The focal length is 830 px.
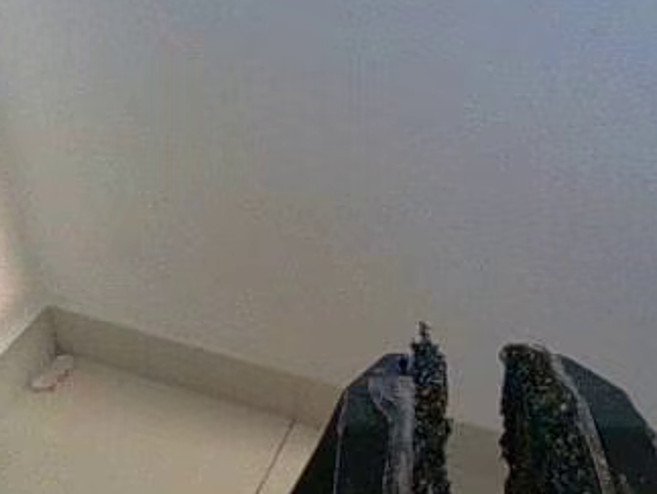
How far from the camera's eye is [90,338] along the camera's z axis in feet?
3.729

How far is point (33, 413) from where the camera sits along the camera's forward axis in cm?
109.1

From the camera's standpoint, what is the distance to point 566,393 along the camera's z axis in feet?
0.307

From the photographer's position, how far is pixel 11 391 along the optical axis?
109.5cm
